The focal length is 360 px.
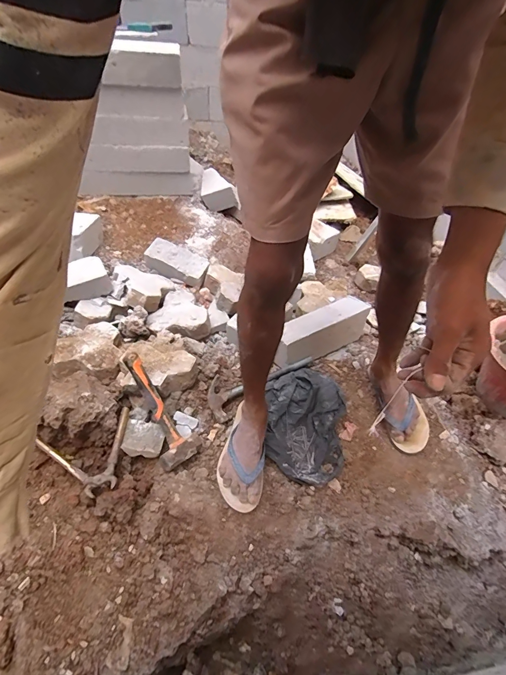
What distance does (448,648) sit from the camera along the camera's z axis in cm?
79.2

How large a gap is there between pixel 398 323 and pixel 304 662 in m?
0.720

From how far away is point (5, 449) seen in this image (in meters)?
0.236

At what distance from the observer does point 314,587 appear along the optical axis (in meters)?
0.818

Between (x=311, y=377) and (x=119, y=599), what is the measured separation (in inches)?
25.98

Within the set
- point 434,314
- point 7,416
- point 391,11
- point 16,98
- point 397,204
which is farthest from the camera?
point 397,204

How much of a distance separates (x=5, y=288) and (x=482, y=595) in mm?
1153

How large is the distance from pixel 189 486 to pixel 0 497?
0.596 meters

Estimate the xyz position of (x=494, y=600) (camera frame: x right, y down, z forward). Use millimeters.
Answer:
(585, 638, 868)

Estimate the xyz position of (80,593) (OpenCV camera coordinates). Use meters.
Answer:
(-0.329, 0.488, 0.682)

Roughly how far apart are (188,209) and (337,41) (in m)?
1.155

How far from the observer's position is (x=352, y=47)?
414 millimetres

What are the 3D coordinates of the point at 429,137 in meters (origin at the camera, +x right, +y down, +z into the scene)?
(0.241, -0.273, 0.490)

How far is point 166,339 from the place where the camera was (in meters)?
1.044

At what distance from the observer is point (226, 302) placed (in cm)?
116.4

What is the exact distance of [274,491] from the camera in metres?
0.842

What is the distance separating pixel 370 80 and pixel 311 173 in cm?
12.6

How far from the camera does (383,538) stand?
0.853 m

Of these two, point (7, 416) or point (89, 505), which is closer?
point (7, 416)

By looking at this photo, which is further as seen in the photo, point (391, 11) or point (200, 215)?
point (200, 215)

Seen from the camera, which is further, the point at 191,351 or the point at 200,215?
the point at 200,215

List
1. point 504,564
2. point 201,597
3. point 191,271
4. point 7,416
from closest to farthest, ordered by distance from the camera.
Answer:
point 7,416 < point 201,597 < point 504,564 < point 191,271

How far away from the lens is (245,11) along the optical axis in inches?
16.59
